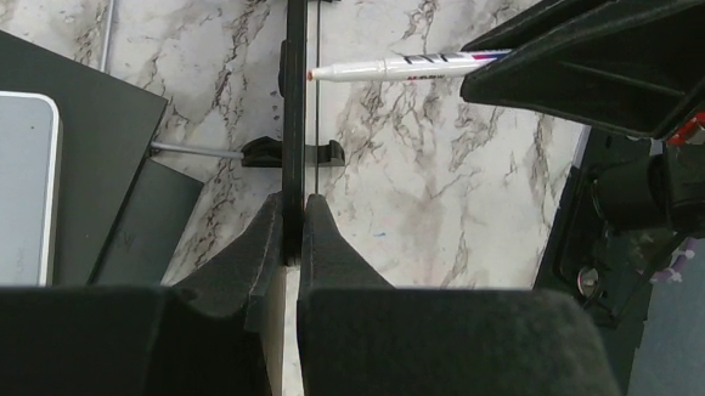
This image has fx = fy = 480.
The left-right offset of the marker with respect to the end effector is 0.044 m to the right.
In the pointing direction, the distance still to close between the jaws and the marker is 0.064 m.
